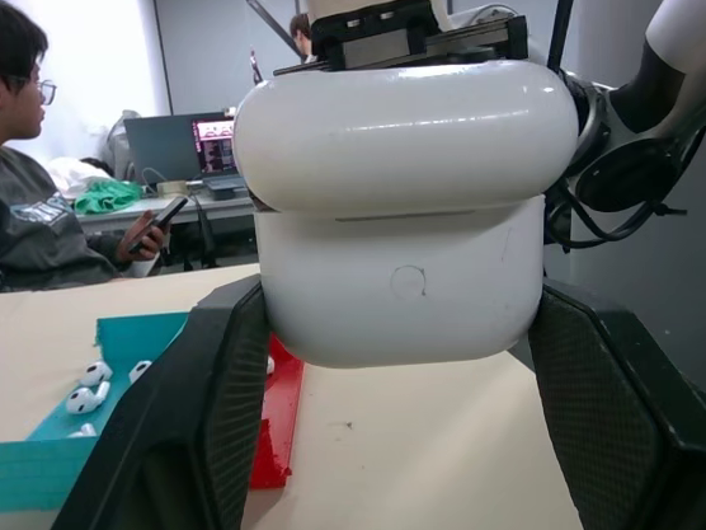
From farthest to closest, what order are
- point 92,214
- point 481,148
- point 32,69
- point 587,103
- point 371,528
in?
point 92,214 > point 32,69 > point 587,103 > point 371,528 > point 481,148

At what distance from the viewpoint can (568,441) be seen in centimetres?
7.9

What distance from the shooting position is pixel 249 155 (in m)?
0.08

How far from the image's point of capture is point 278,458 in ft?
0.80

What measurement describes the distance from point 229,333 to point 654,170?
0.32 m

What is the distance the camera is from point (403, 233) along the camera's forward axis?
0.271ft

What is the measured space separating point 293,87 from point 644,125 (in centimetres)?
30.0

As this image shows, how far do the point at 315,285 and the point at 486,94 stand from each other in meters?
0.04

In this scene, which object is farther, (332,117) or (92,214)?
(92,214)

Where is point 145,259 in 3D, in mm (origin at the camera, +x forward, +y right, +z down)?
(1039, -428, -10)

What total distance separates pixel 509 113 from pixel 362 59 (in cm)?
10.1

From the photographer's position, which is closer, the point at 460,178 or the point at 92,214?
the point at 460,178

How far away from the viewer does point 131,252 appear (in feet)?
3.35

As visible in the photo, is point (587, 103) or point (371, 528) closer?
point (371, 528)

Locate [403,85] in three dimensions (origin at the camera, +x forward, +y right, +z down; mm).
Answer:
(73, 7, -26)

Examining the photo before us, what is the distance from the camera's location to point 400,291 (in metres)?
0.08

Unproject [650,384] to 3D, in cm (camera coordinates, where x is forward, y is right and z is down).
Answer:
(6.1, 3.7, 1.5)

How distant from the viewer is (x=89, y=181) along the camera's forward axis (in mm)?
1386

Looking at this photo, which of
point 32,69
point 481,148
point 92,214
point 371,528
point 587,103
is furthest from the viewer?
point 92,214

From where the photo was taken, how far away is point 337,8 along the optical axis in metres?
0.15

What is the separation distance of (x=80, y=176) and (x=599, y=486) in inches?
61.95

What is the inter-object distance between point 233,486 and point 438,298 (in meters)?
0.04

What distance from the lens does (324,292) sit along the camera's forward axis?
86mm
